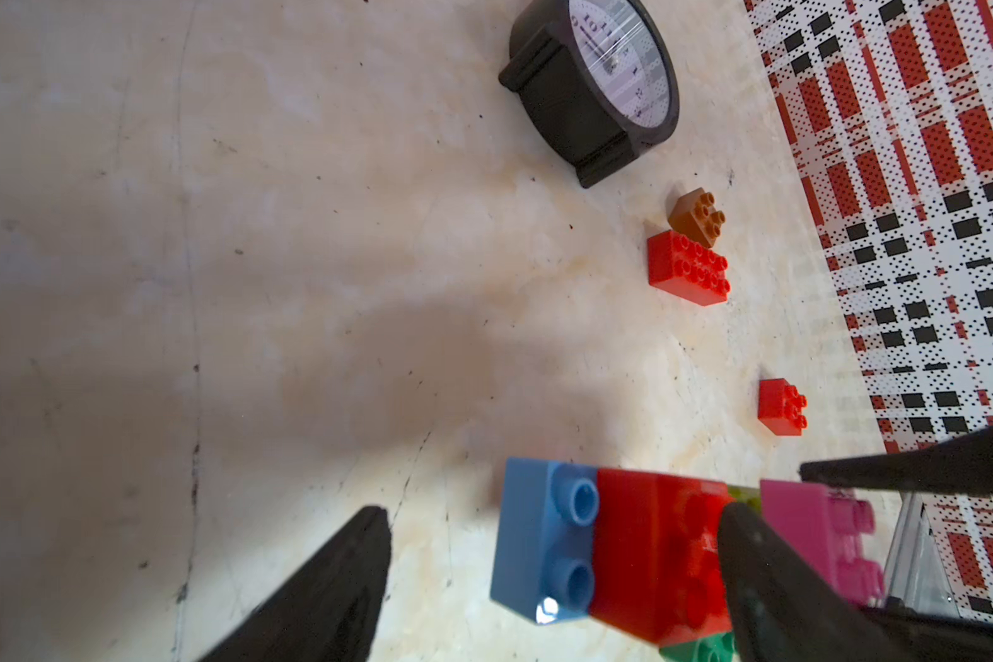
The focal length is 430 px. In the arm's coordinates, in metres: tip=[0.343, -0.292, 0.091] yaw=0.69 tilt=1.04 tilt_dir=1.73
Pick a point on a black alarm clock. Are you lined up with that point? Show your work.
Black alarm clock: at (589, 73)
Going straight down, the gripper lands at: (537, 524)
Offset right in the picture ≈ 0.053 m
Offset up in the picture ≈ 0.184 m
Picture right, in the arm's axes = (cos(yaw), sin(yaw)) = (cos(0.69), sin(0.69)) = (0.771, 0.637)
Picture up, in the arm's axes = (-sin(yaw), cos(yaw)) = (-0.637, 0.771)
Move = offset right × picture right + offset up × picture up = 0.053 × (0.771, 0.637) + 0.184 × (-0.637, 0.771) = (-0.076, 0.176) m
New position = tip + move = (0.343, -0.292) + (-0.076, 0.176) = (0.267, -0.116) m
Length of the move = √((-0.076)² + 0.176²) = 0.192 m
Lined up (within 0.02 m)? 0.192 ≥ 0.02, so no
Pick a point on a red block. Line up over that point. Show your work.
Red block: at (686, 267)
Going straight down, the gripper lands at: (537, 524)
Offset right in the picture ≈ 0.157 m
Offset up in the picture ≈ 0.119 m
Picture right, in the arm's axes = (cos(yaw), sin(yaw)) = (cos(0.69), sin(0.69)) = (0.771, 0.637)
Picture up, in the arm's axes = (-sin(yaw), cos(yaw)) = (-0.637, 0.771)
Move = offset right × picture right + offset up × picture up = 0.157 × (0.771, 0.637) + 0.119 × (-0.637, 0.771) = (0.045, 0.192) m
New position = tip + move = (0.343, -0.292) + (0.045, 0.192) = (0.388, -0.100) m
Length of the move = √(0.045² + 0.192²) = 0.197 m
Lined up to begin with (within 0.02 m)? 0.197 ≥ 0.02, so no
